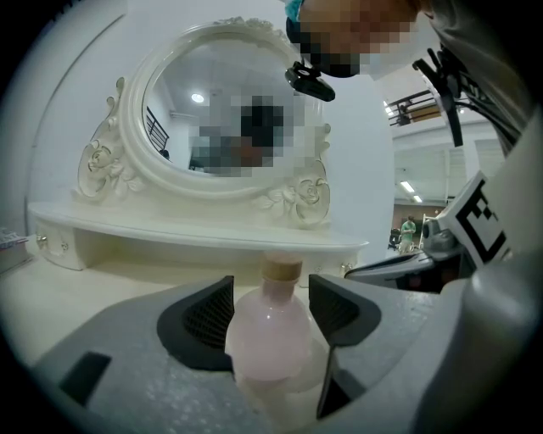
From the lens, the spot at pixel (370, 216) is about 20 inches away.
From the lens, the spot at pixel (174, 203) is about 8 inches away.
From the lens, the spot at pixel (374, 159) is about 19 inches away.
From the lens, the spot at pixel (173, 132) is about 9 inches away.
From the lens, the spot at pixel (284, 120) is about 12 inches away.
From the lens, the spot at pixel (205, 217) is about 10 inches away.
